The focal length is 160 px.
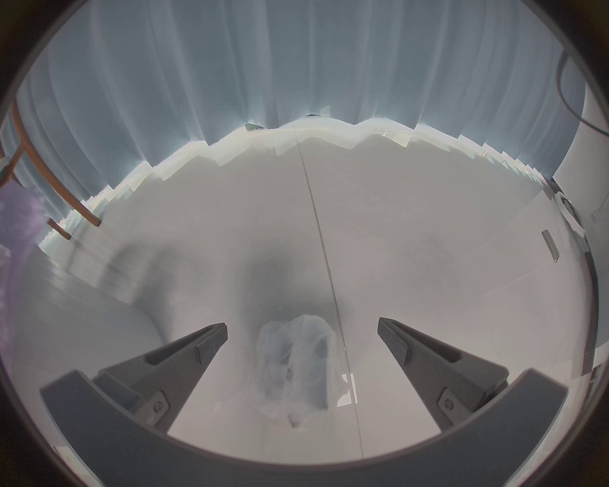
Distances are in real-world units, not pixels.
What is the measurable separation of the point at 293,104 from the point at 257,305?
46.3cm

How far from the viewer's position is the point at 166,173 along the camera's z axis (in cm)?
37.1

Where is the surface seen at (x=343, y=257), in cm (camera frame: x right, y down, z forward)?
(5.5, 1.8, 22.0)

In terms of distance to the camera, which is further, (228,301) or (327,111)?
(327,111)

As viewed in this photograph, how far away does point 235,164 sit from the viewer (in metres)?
0.351

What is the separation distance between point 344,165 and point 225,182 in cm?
25.9

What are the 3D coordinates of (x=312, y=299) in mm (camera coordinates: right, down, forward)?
(12, 67, 193)

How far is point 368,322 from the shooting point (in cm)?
17.4

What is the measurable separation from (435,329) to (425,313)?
0.026 metres

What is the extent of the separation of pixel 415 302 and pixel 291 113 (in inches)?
19.14

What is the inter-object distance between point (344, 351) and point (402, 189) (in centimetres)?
30.2

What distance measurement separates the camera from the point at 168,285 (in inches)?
8.05

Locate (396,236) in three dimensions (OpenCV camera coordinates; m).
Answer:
(0.144, -0.011, 0.233)

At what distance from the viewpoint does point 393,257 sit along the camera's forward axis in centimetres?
21.5

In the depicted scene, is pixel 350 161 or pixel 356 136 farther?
pixel 356 136

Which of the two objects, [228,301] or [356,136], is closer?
[228,301]

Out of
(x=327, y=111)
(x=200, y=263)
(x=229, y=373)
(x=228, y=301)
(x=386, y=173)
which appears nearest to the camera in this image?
(x=229, y=373)

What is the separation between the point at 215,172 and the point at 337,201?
292 millimetres

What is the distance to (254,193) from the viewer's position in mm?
293

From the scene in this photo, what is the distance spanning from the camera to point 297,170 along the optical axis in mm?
323

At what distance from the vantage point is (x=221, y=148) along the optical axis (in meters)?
0.403

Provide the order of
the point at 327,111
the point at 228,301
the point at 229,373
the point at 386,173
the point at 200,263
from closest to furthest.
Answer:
the point at 229,373
the point at 228,301
the point at 200,263
the point at 386,173
the point at 327,111

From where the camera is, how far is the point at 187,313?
0.184 metres
